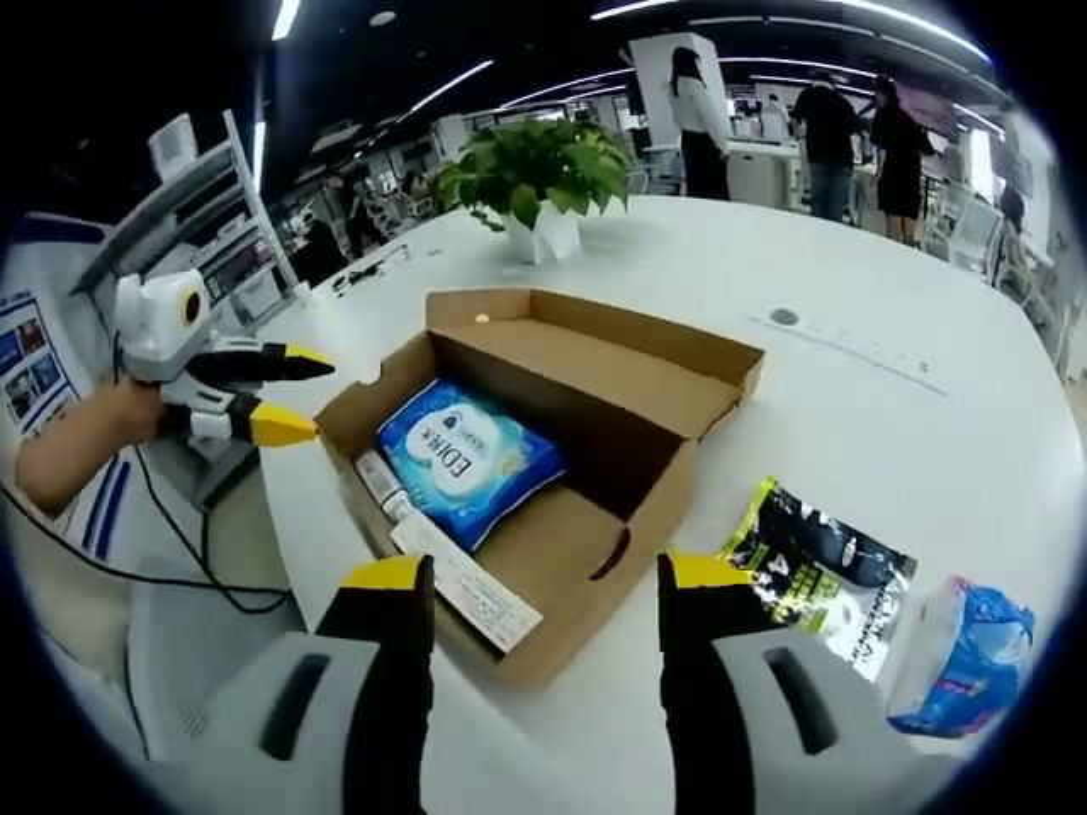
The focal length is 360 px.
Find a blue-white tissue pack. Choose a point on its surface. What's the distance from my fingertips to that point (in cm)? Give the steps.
Where the fingertips would meet: at (573, 547), depth ≈ 12.8 cm
Blue-white tissue pack: at (469, 466), depth ≈ 28.1 cm
Forward = object depth - fingertip depth = 28.1 - 12.8 = 15.3 cm
Right of the fingertips ≈ -7.1 cm
Down from the fingertips ≈ -0.3 cm
Distance = sqrt(forward^2 + right^2 + down^2) = sqrt(15.3^2 + (-7.1)^2 + (-0.3)^2) = 16.9 cm
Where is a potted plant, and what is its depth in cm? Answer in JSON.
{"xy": [534, 174], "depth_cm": 51.2}
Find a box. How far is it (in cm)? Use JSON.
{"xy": [549, 369], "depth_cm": 26.8}
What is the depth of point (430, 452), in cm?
30.5
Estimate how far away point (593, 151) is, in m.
0.481
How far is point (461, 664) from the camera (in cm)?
18.8
